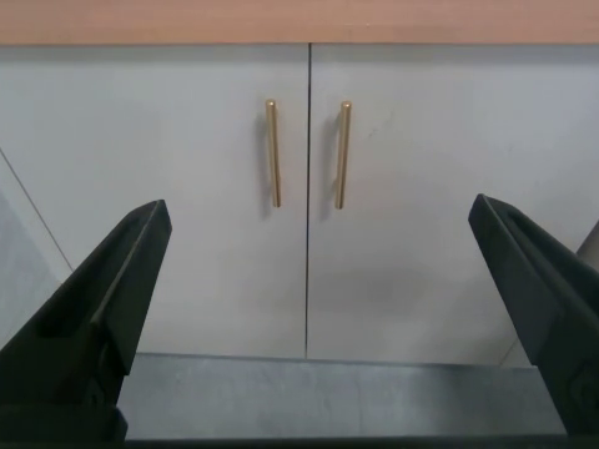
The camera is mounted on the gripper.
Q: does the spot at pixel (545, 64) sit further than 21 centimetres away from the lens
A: Yes.
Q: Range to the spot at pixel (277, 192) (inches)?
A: 19.7 inches.
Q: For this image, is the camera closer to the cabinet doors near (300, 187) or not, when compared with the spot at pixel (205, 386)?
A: Yes.
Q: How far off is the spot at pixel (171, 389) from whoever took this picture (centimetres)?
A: 84.8 centimetres.
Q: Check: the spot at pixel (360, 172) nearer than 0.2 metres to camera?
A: No.
